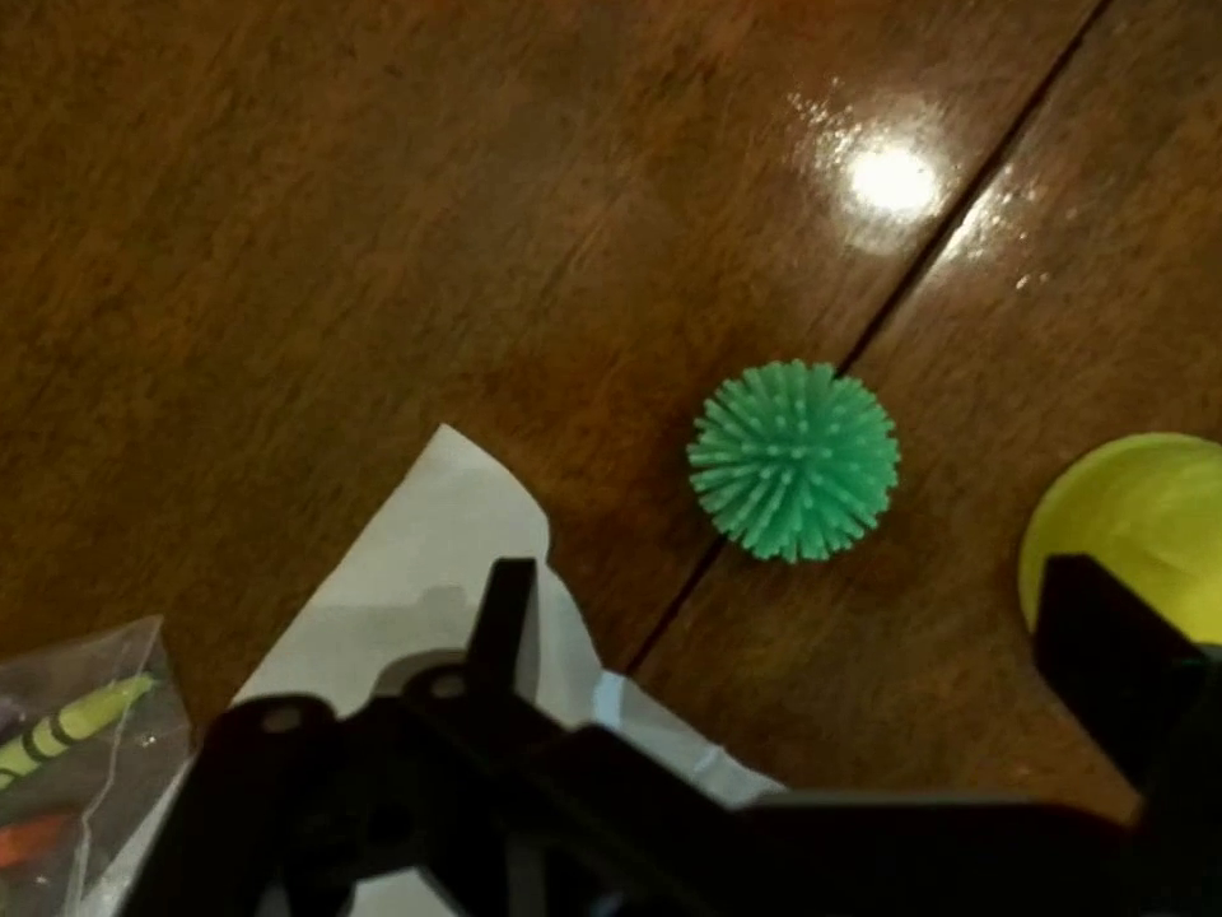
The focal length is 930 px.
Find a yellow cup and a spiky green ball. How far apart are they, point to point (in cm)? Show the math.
Yellow cup: pixel (1209, 510), depth ≈ 16.7 cm
Spiky green ball: pixel (796, 461), depth ≈ 16.2 cm
Gap across the image ≈ 7.5 cm
Depth gap = 16.7 − 16.2 = 0.5 cm
Straight-line distance = √(gap across the image² + depth gap²) = √(7.5² + 0.5²) = 7.5 cm
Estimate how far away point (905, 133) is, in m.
0.189
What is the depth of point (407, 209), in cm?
18.9
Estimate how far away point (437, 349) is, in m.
0.192
